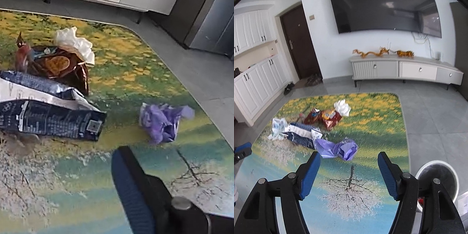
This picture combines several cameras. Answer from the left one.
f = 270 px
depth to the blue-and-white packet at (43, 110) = 10 inches
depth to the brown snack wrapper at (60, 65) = 12 inches
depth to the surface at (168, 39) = 86 inches
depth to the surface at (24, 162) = 9 inches
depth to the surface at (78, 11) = 70 inches
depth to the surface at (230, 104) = 72 inches
